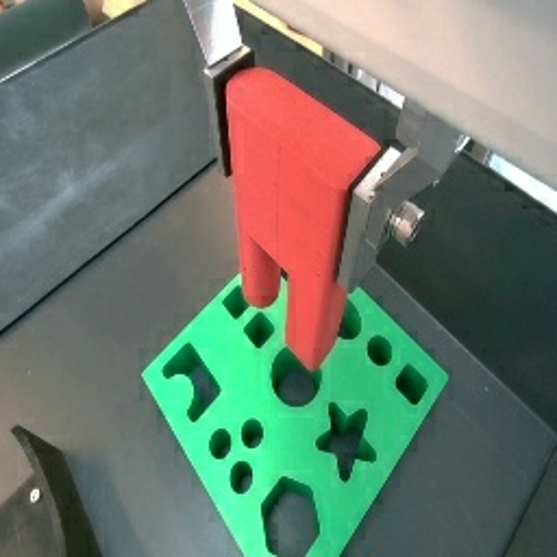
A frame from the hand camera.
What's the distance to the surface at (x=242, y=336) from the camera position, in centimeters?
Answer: About 38.8 centimeters.
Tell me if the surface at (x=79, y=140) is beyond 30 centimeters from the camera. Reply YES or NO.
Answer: YES
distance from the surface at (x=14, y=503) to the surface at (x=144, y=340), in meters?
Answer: Roughly 0.186 meters in a straight line.
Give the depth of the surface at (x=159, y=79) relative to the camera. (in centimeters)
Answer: It's roughly 51.6 centimeters from the lens.
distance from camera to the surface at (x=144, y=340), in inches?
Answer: Estimated at 17.7 inches.
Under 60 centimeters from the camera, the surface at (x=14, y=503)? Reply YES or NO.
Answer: YES
